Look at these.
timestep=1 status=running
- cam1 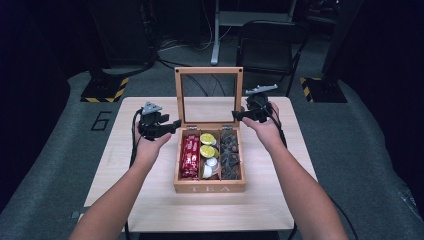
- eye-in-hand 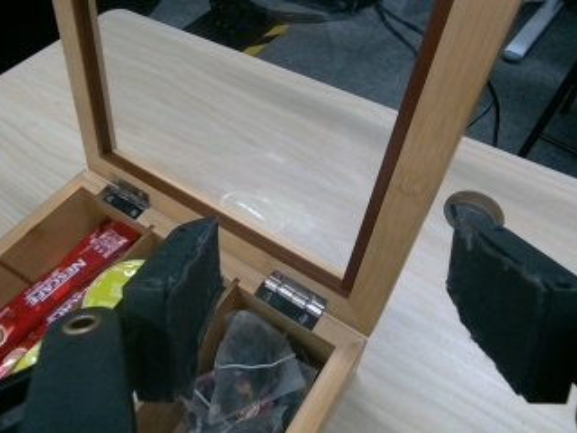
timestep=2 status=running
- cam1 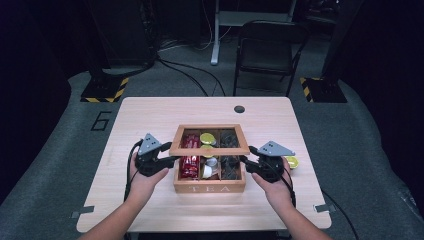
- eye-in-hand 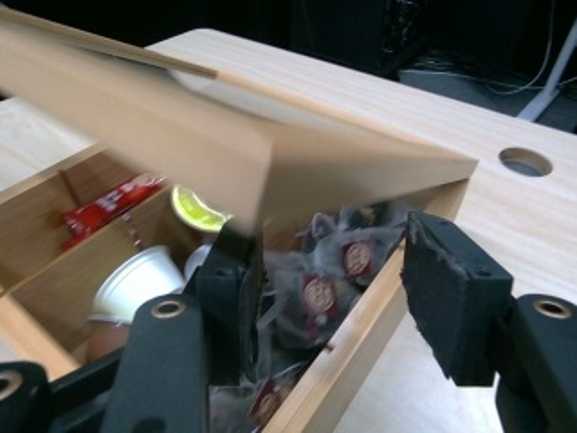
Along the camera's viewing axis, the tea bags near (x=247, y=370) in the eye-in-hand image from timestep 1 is 20.2 cm out.
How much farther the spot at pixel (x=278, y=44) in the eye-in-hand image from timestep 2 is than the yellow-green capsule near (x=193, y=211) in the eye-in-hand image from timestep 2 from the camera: 150.8 cm.
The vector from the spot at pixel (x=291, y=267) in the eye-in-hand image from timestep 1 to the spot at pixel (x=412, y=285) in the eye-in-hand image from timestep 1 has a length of 12.7 cm.
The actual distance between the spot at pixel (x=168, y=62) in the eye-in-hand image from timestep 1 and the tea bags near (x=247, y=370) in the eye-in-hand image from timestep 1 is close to 16.7 cm.
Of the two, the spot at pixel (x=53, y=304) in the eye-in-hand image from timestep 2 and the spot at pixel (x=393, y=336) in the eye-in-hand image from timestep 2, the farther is the spot at pixel (x=393, y=336) in the eye-in-hand image from timestep 2.
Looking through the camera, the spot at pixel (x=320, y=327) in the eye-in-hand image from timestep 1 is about 21.0 cm away.
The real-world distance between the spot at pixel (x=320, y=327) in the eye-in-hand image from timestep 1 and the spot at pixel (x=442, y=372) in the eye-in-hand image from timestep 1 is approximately 11.2 cm.
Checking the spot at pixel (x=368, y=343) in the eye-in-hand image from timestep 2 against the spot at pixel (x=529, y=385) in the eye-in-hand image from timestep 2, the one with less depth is the spot at pixel (x=529, y=385) in the eye-in-hand image from timestep 2.
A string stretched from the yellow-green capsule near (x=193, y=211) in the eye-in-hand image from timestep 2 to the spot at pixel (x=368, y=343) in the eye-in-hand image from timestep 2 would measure 12.3 cm.
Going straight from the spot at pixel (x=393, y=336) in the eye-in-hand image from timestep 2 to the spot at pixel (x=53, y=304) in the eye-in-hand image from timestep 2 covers 19.8 cm.
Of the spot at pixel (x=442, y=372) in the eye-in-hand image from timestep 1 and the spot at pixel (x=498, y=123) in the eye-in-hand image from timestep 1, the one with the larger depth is the spot at pixel (x=498, y=123) in the eye-in-hand image from timestep 1.
